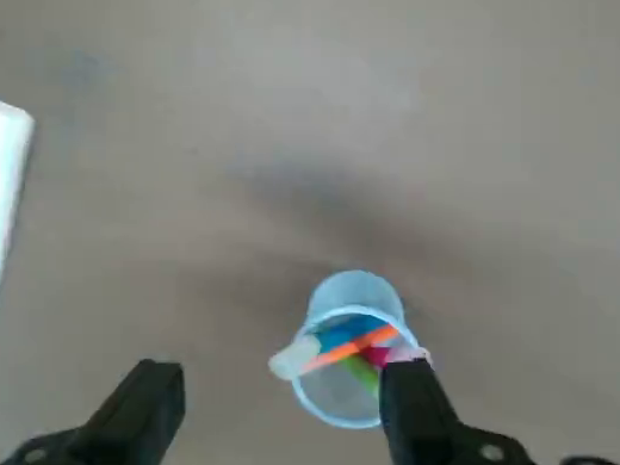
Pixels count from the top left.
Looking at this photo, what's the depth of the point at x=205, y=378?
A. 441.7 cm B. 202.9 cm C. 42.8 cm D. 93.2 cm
C. 42.8 cm
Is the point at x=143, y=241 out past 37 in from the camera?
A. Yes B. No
B. No
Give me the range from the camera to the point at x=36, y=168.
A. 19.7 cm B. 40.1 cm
B. 40.1 cm
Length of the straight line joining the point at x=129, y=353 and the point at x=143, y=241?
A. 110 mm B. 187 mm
A. 110 mm
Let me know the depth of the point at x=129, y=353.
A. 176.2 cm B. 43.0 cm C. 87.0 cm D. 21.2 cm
B. 43.0 cm
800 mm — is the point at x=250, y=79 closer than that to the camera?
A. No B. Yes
B. Yes
